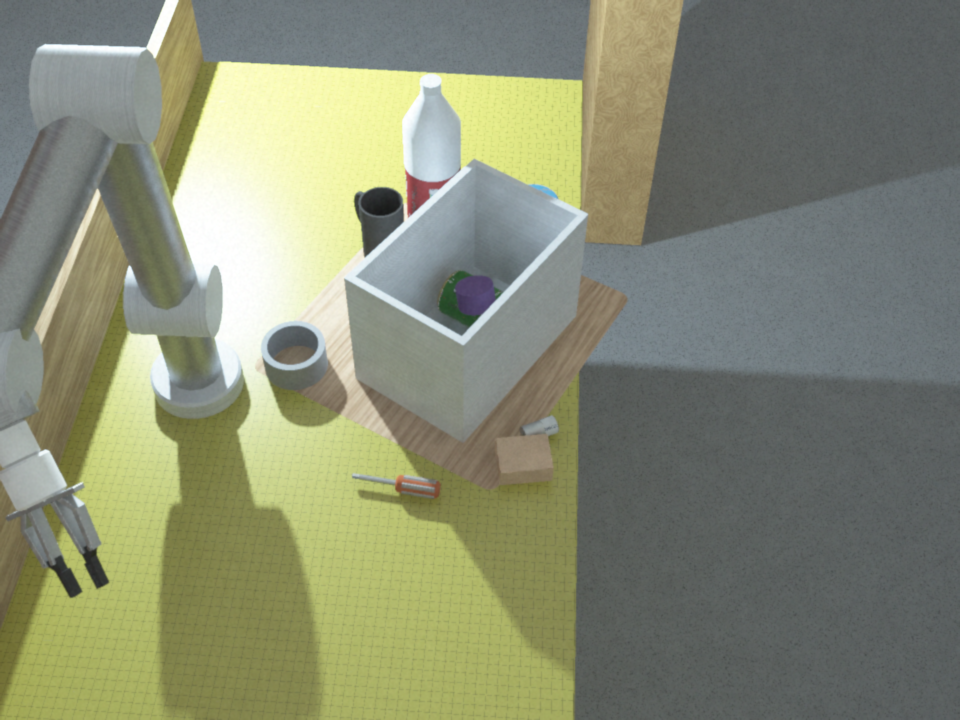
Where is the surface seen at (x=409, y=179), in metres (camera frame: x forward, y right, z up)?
(1.784, -0.110, 0.281)

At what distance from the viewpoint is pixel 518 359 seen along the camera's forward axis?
167.3 cm

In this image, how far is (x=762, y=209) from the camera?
3219 millimetres

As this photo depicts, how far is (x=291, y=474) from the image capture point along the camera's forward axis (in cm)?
160.8

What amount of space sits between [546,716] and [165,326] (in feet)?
2.31

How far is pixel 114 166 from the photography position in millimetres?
1276

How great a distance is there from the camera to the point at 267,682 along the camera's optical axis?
141.7cm

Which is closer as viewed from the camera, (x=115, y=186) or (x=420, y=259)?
(x=115, y=186)

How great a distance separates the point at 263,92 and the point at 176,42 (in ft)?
0.60

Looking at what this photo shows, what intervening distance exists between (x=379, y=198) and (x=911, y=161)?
2108mm

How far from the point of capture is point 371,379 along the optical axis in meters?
1.69

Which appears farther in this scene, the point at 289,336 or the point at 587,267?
the point at 587,267

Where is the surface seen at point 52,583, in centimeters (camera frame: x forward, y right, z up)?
(149.7, -55.8, -29.2)

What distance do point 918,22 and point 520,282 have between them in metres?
2.83

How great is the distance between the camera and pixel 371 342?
1616 mm

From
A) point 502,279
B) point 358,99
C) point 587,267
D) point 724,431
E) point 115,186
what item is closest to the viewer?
point 115,186

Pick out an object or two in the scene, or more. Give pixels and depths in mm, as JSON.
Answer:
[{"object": "battery", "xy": [540, 427], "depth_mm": 1634}]

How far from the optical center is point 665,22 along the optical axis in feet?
8.44
